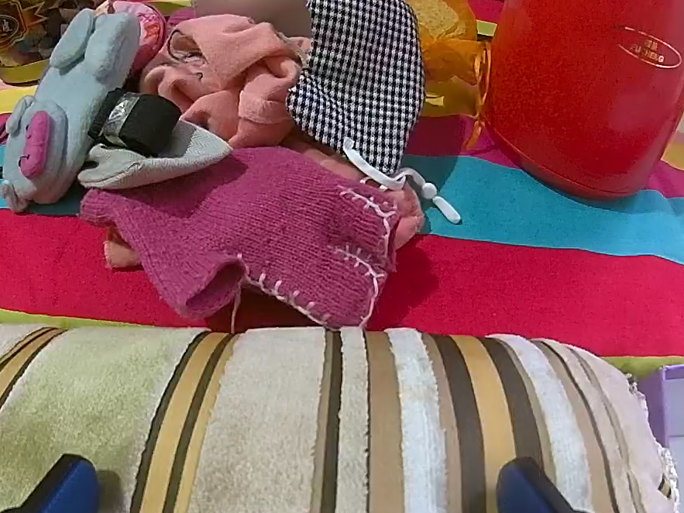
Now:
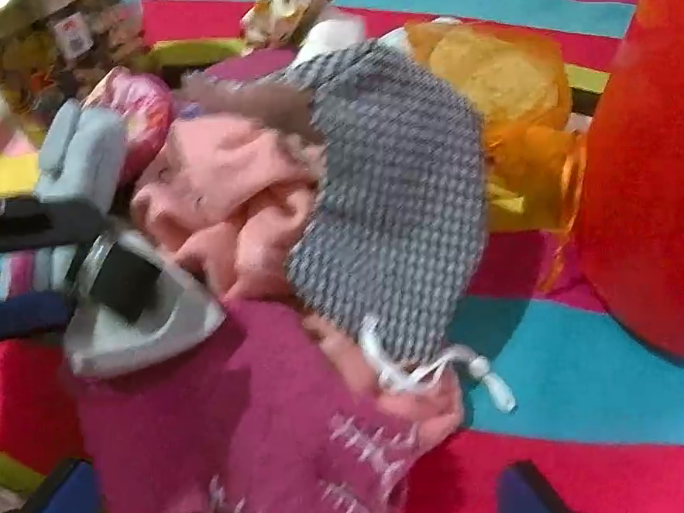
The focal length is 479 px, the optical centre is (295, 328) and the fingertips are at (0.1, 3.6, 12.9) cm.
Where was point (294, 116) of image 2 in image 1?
[282, 14]
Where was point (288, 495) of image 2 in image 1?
[305, 257]
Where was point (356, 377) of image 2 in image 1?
[345, 177]
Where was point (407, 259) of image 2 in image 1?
[371, 103]
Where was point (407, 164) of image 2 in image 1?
[369, 38]
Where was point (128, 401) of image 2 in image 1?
[153, 209]
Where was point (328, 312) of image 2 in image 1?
[318, 133]
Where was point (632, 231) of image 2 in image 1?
[532, 101]
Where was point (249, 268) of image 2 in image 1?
[248, 116]
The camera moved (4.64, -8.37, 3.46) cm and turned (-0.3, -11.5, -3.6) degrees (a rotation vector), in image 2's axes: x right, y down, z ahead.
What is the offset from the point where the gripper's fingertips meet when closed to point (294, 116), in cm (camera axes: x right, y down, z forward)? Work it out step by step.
Match in image 1: (282, 14)
Lens distortion: too large to triangulate
Depth ≈ 16.3 cm
Right of the camera ≈ 0.0 cm
Down from the camera ≈ -7.8 cm
From the fingertips = (right, down, depth) − fingertips = (0.0, -7.8, 16.3) − (0.1, 3.6, 12.9) = (-0.1, -11.4, 3.4) cm
Between the fingers? no
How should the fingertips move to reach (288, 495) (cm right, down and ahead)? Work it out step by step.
Match in image 1: (305, 257)
Lens distortion: small
With the camera's turn undone = (305, 257) rotated by (0.3, 11.5, 3.6) degrees = (408, 256)
Disparity in y = 256 − 495 = -239 px
Pixels from centre = 256 − 328 = -72 px
Depth = (focal length × move down − pixels from centre × move ahead) ÷ disparity = (479 × (-8.37) − (-72) × 3.46) ÷ (-239) = (-4009.23 − (-249.12)) ÷ (-239) = -3760.11 ÷ (-239) = 15.7 cm
Right of the camera ≈ -0.3 cm
Down from the camera ≈ 5.7 cm
From the fingertips = (right, down, depth) − fingertips = (-0.3, 5.7, 15.7) − (0.1, 3.6, 12.9) = (-0.4, 2.1, 2.8) cm
Between the fingers? no
